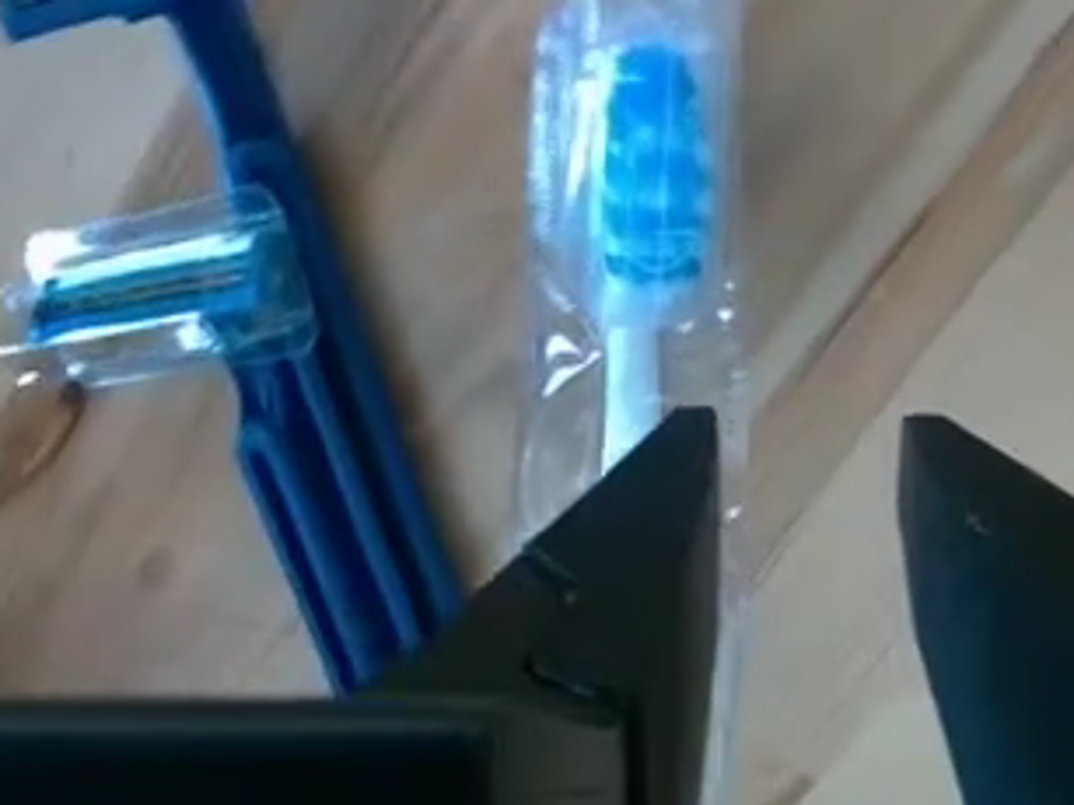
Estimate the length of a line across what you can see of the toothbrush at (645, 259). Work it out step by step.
Real span ≈ 1.2 cm
Endpoints: (603, 259), (708, 259)
Apparent span = 708 - 603 = 105 px
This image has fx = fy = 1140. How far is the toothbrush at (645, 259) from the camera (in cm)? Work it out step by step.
Depth = focal length * real span / apparent span = 1140 * 1.2 / 105 = 13.0 cm
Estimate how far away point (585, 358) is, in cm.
15.0
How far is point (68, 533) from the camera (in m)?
0.167
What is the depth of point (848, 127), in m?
0.148
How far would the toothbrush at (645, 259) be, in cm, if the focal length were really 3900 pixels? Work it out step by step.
Depth = focal length * real span / apparent span = 3900 * 1.2 / 105 = 44.6 cm
